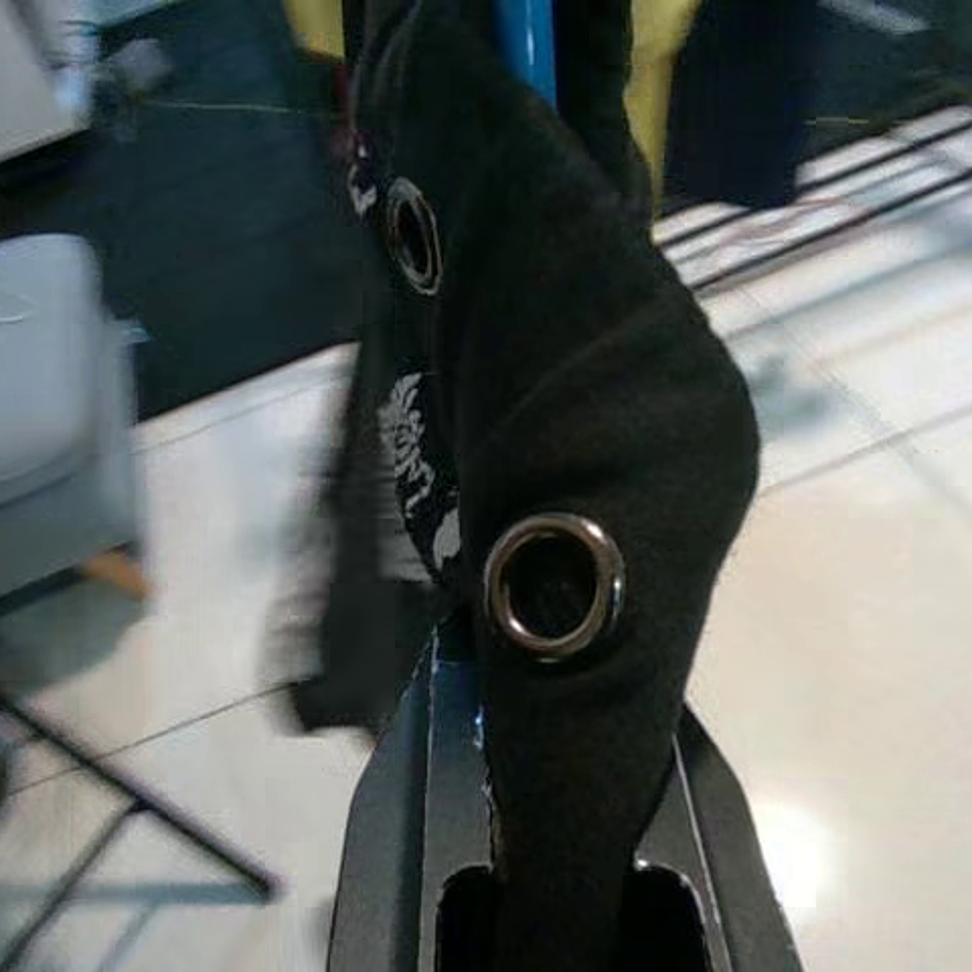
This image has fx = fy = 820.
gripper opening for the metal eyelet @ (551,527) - 1.2 cm
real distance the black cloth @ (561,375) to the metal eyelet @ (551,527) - 1.3 cm
